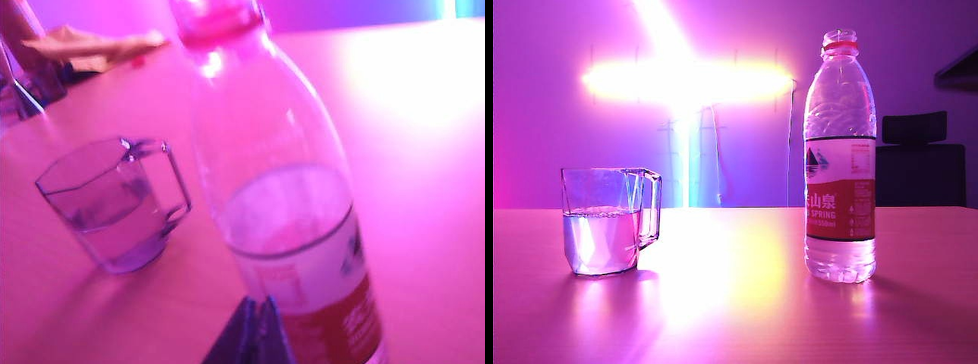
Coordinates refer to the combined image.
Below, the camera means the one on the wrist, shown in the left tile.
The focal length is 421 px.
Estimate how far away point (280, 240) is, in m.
0.175
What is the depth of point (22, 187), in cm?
59.5
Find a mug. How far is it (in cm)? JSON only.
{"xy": [110, 208], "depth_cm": 34.4}
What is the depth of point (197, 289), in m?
0.346
